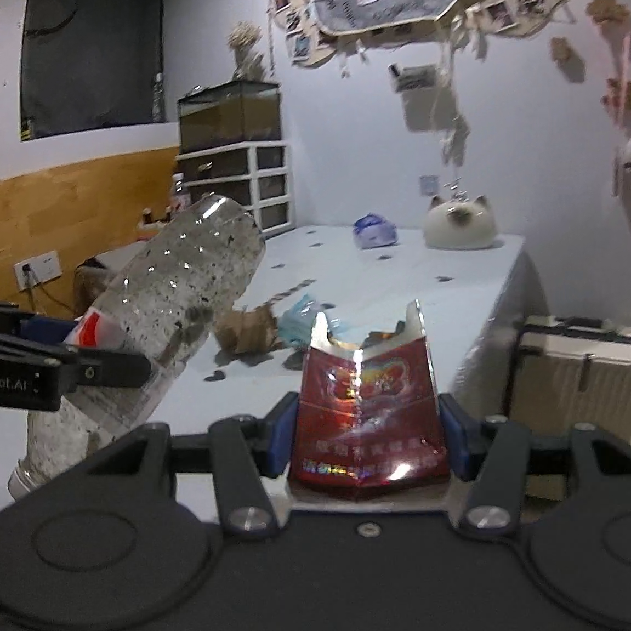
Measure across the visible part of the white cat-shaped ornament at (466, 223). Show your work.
True size ≈ 17.2 cm
Edge pixels: (423, 223), (495, 223)
Size in the image = 495 − 423 = 72 px
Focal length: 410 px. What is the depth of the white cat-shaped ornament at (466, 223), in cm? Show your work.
Depth = focal length × true size ÷ size in the image = 410 × 17.2 ÷ 72 = 97.9 cm
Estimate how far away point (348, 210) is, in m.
1.252
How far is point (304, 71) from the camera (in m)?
1.146
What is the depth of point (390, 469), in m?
0.109
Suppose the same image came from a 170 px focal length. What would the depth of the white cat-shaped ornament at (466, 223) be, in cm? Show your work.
Depth = focal length × true size ÷ size in the image = 170 × 17.2 ÷ 72 = 40.6 cm
